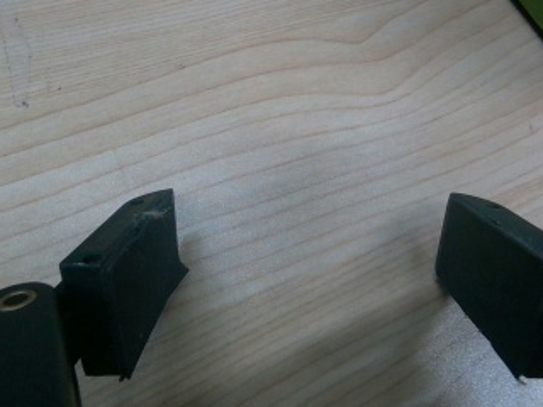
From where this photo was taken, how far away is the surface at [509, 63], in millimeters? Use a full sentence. The estimated depth of the surface at [509, 63] from the camera is 133 mm.
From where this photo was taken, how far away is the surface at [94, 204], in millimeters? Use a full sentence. The estimated depth of the surface at [94, 204] from the camera is 112 mm.
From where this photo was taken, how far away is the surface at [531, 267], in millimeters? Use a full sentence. The estimated depth of the surface at [531, 267] from the camera is 64 mm.
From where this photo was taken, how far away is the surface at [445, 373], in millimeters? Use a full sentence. The estimated depth of the surface at [445, 373] from the camera is 93 mm.
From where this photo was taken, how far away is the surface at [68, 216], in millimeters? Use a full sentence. The estimated depth of the surface at [68, 216] from the camera is 111 mm.
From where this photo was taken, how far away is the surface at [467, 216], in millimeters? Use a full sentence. The estimated depth of the surface at [467, 216] from the camera is 79 mm.
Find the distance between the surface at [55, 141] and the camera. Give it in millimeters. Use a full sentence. The surface at [55, 141] sits 120 mm from the camera.
